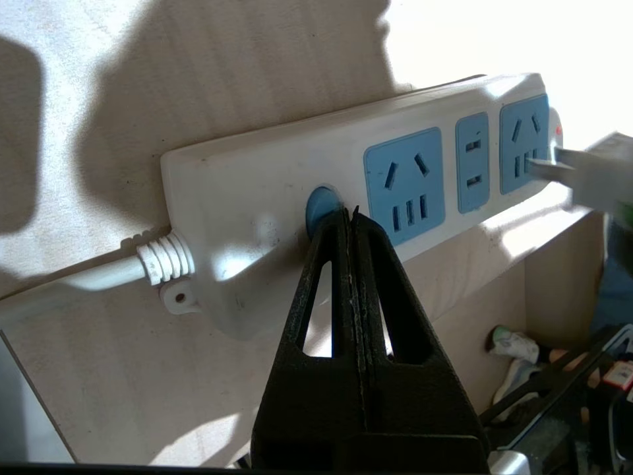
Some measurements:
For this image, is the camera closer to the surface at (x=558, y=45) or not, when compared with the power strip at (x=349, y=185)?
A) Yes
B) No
B) No
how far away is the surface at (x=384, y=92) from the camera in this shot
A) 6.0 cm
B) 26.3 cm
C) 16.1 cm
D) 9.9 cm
C) 16.1 cm
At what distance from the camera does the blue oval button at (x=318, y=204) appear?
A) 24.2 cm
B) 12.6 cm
B) 12.6 cm
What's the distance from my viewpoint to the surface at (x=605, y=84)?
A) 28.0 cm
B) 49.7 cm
A) 28.0 cm
